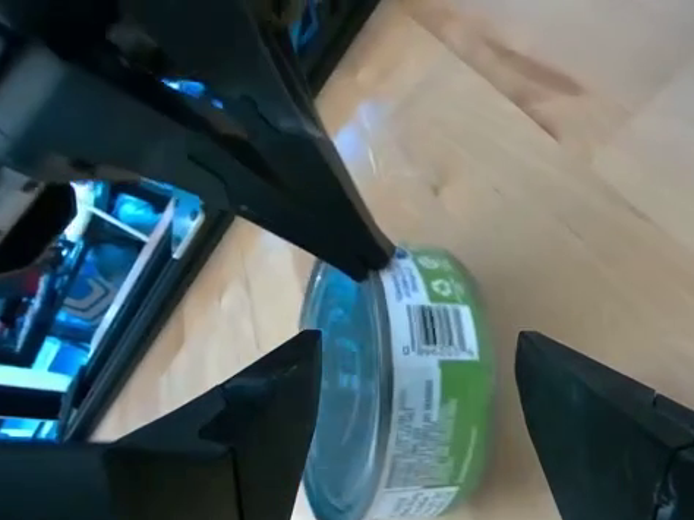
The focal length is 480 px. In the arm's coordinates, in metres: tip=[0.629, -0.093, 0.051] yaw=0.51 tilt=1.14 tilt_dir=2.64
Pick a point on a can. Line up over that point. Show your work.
Can: pixel (404, 396)
Going straight down, the gripper lands at: (426, 352)
Offset right in the image ≈ -0.004 m
Offset up in the image ≈ -0.010 m
Image right, in the arm's axes = (cos(yaw), sin(yaw)) = (cos(0.51), sin(0.51)) = (0.873, 0.488)
Image up, in the arm's axes = (-sin(yaw), cos(yaw)) = (-0.488, 0.873)
Move = offset right * image right + offset up * image up = -0.004 * (0.873, 0.488) + (-0.010) * (-0.488, 0.873) = (0.001, -0.011) m
New position = tip + move = (0.629, -0.093) + (0.001, -0.011) = (0.630, -0.104) m
Distance to move = sqrt(0.001^2 + (-0.011)^2) = 0.011 m
Already lined up (within 0.02 m)? 0.011 < 0.02, so yes
